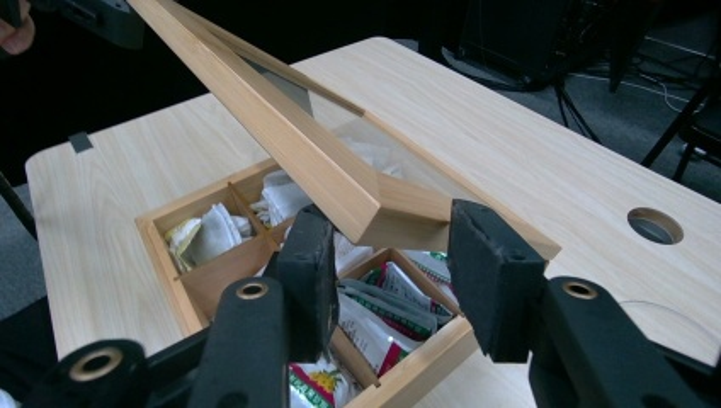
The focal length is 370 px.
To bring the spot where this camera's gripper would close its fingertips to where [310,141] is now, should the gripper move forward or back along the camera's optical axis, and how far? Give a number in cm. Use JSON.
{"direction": "back", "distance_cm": 1.7}

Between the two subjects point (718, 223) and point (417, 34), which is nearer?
point (718, 223)

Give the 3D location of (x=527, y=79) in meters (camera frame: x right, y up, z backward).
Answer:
(0.805, 0.599, -1.747)

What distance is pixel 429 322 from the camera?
23.0cm

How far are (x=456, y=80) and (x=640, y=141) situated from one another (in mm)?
1311

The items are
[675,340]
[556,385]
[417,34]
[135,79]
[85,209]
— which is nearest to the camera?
[556,385]

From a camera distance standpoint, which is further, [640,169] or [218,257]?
[640,169]

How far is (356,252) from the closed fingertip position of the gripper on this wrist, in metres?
0.16

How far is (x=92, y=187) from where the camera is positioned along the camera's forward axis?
17.11 inches

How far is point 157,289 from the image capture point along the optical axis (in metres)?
0.34

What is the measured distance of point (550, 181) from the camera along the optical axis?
42.5 cm

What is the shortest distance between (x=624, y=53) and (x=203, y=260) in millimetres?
1873

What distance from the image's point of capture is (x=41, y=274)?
1065 millimetres

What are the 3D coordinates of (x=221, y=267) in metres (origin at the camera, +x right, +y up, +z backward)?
(-0.103, -0.047, -0.277)

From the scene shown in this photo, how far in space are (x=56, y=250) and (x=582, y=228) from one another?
0.54 metres

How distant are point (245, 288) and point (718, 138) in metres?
1.15

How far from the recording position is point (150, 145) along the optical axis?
0.49m

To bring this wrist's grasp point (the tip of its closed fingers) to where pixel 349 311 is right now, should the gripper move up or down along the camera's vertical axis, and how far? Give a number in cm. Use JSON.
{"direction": "down", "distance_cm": 6.2}

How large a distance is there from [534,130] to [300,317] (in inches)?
19.79

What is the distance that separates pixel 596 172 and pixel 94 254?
1.830ft

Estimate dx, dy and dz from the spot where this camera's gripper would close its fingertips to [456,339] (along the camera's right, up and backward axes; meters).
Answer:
(0.050, -0.073, -0.111)

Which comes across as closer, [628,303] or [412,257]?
[412,257]

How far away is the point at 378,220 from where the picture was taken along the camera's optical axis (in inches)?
3.30

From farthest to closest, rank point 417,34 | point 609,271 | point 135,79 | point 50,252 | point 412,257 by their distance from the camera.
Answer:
point 417,34 > point 135,79 > point 50,252 > point 609,271 > point 412,257

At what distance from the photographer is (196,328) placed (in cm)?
23.2

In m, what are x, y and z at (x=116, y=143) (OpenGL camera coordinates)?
(-0.326, 0.082, -0.492)

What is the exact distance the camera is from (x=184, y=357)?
0.06 m
